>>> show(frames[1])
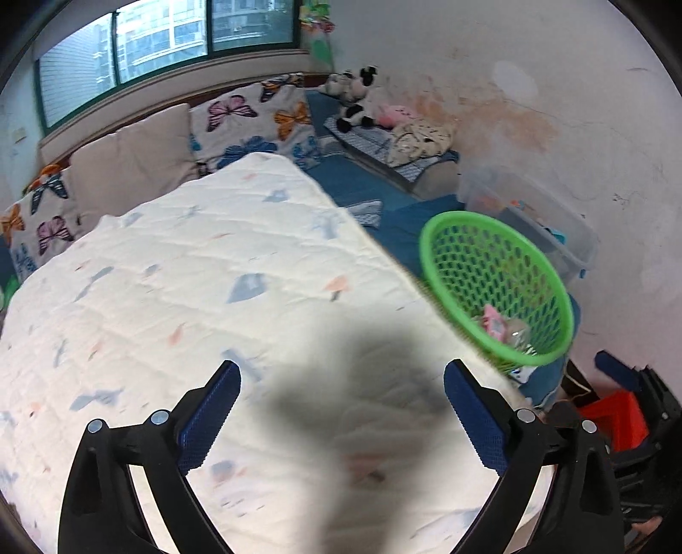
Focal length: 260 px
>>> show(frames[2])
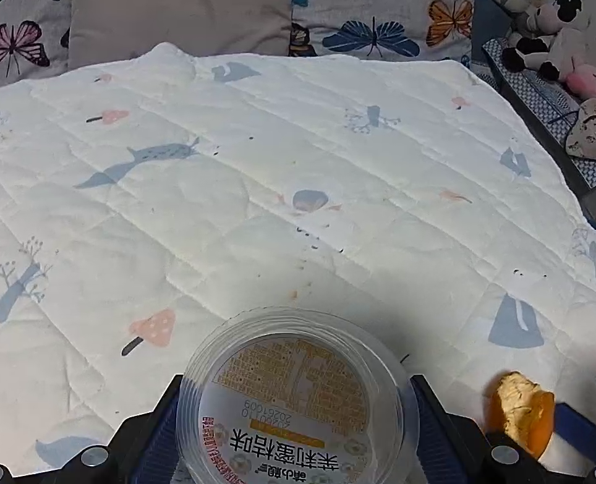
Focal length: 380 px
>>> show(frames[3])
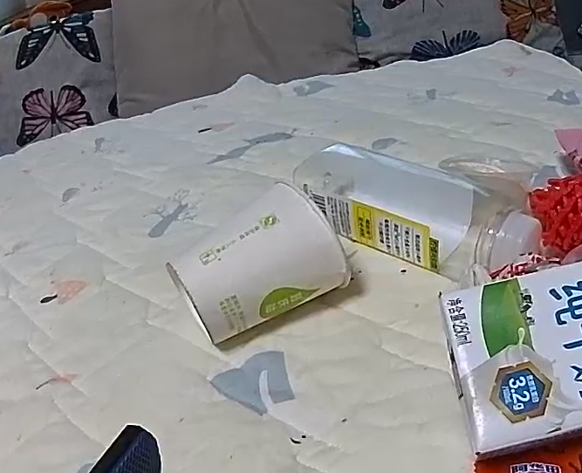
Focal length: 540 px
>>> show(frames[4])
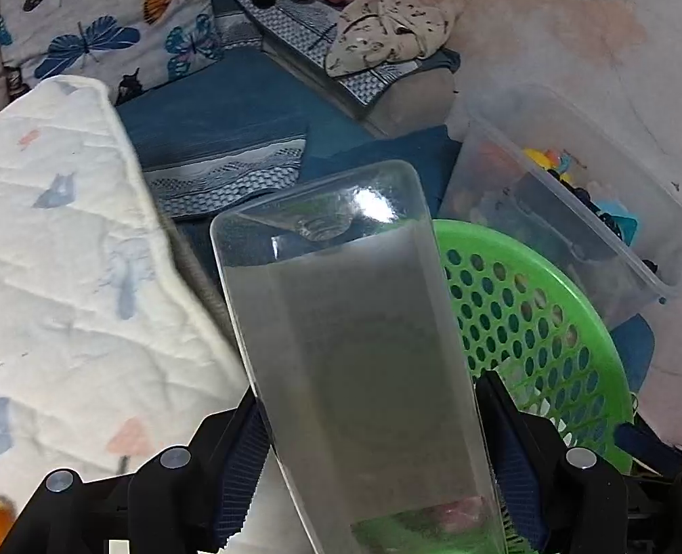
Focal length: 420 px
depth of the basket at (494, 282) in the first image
17.4 in
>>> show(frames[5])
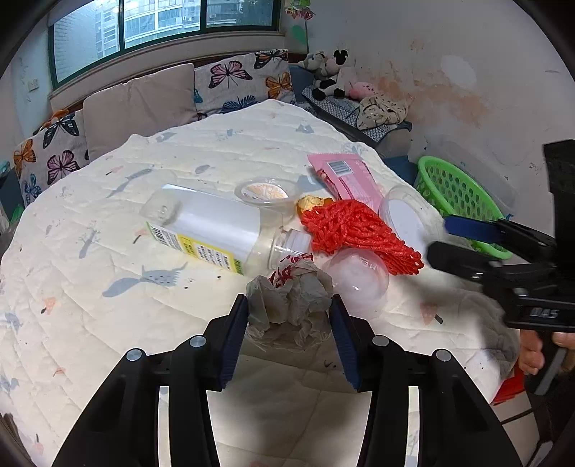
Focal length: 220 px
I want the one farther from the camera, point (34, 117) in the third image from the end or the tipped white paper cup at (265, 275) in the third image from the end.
Point (34, 117) in the third image from the end
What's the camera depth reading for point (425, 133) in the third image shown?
18.9 in
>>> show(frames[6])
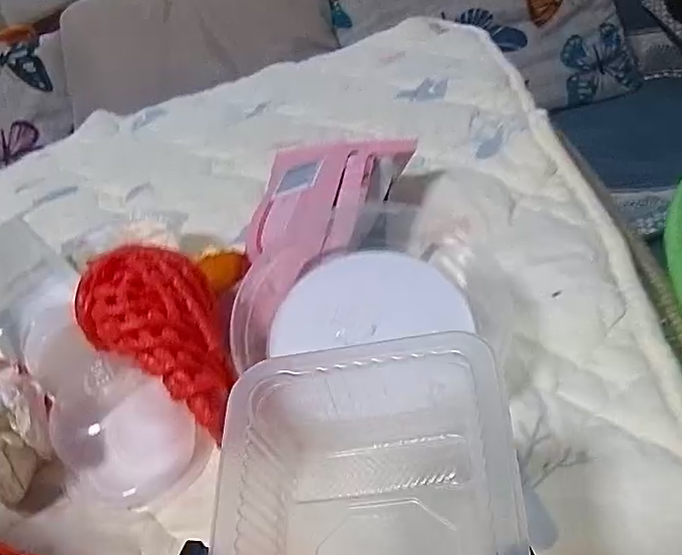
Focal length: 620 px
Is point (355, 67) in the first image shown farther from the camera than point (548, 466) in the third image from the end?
Yes
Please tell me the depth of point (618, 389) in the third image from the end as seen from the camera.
11.0 in
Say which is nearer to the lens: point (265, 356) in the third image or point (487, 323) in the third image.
Point (487, 323) in the third image
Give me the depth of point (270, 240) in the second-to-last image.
6.9 in
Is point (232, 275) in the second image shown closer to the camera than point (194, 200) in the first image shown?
Yes
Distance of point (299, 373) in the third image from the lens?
10.7 in
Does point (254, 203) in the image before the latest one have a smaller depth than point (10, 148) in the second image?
Yes
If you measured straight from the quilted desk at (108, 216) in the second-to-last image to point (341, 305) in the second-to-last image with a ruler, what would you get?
12.2 in
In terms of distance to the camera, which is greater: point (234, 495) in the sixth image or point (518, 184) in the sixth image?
Point (518, 184) in the sixth image
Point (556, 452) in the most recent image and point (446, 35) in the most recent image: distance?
19.2 in
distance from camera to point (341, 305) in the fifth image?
4.2 in
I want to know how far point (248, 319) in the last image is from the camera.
9.0 in
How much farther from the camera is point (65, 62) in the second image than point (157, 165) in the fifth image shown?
18.8 in
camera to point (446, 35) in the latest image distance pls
22.4 in
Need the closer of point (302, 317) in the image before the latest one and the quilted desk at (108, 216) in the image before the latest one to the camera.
Point (302, 317) in the image before the latest one
